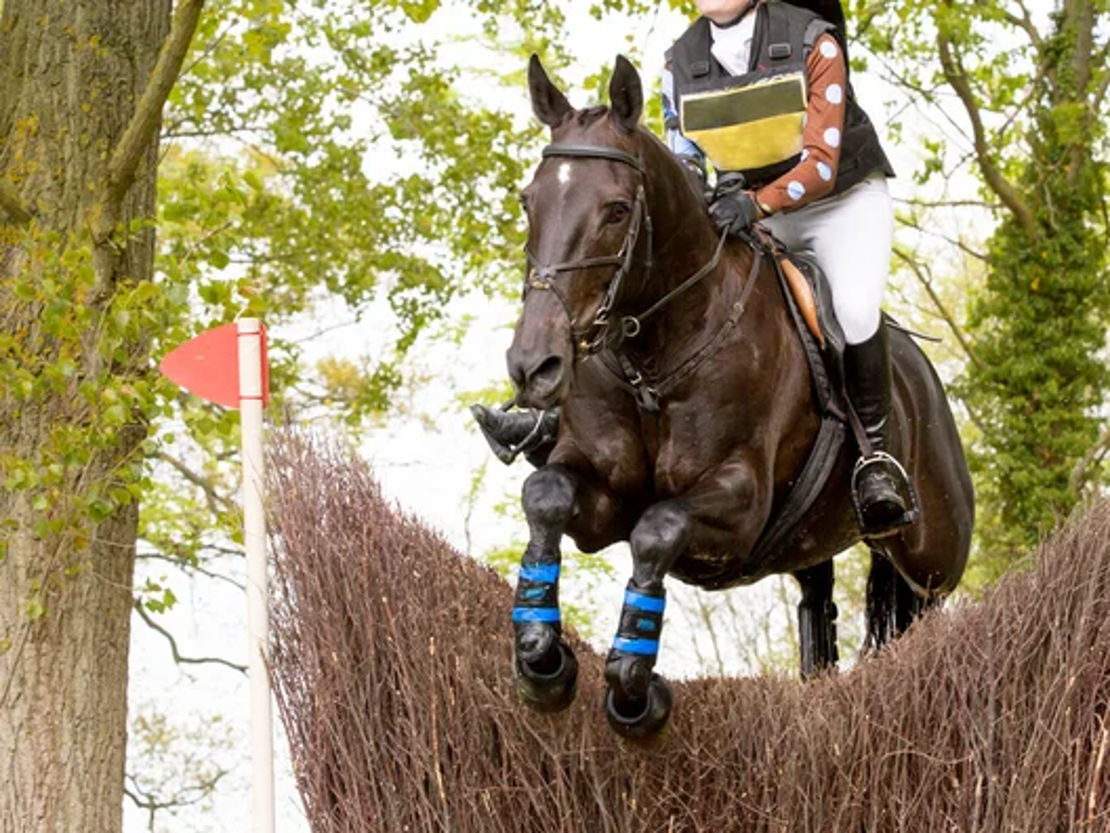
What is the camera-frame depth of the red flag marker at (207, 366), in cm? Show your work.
Edge pixels: (159, 369), (268, 369)
Actual span parallel to the image plane ~ 31.4 cm
Span in pixels = 268 - 159 = 109 px
Focal length ~ 3340 px
Depth = focal length * actual span / span in pixels = 3340 * 31.4 / 109 = 962.2 cm
